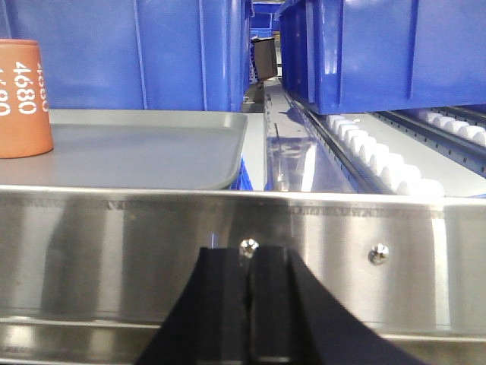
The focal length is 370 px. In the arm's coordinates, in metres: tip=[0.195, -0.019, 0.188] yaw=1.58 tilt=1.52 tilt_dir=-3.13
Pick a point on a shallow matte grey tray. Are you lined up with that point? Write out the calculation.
Shallow matte grey tray: pixel (152, 152)
Where the gripper would land, going straight down: (243, 263)
Gap right in the image ≈ -0.074 m
Gap up in the image ≈ 0.194 m
Image right, in the arm's axes = (cos(yaw), sin(yaw)) = (cos(1.58), sin(1.58)) = (-0.009, 1.000)
Image up, in the arm's axes = (-sin(yaw), cos(yaw)) = (-1.000, -0.009)
Move = gap right × image right + gap up × image up = -0.074 × (-0.009, 1.000) + 0.194 × (-1.000, -0.009) = (-0.193, -0.076) m
New position = tip + move = (0.195, -0.019) + (-0.193, -0.076) = (0.002, -0.095) m
Length of the move = √((-0.193)² + (-0.076)²) = 0.207 m
Lined up (within 0.02 m)? 0.207 ≥ 0.02, so no
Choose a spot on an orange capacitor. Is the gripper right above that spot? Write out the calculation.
Orange capacitor: pixel (23, 99)
Where the gripper would land, going straight down: (243, 263)
Gap right in the image ≈ -0.153 m
Gap up in the image ≈ 0.168 m
Image right, in the arm's axes = (cos(yaw), sin(yaw)) = (cos(1.58), sin(1.58)) = (-0.009, 1.000)
Image up, in the arm's axes = (-sin(yaw), cos(yaw)) = (-1.000, -0.009)
Move = gap right × image right + gap up × image up = -0.153 × (-0.009, 1.000) + 0.168 × (-1.000, -0.009) = (-0.167, -0.155) m
New position = tip + move = (0.195, -0.019) + (-0.167, -0.155) = (0.028, -0.174) m
Length of the move = √((-0.167)² + (-0.155)²) = 0.228 m
Lined up (within 0.02 m)? 0.228 ≥ 0.02, so no
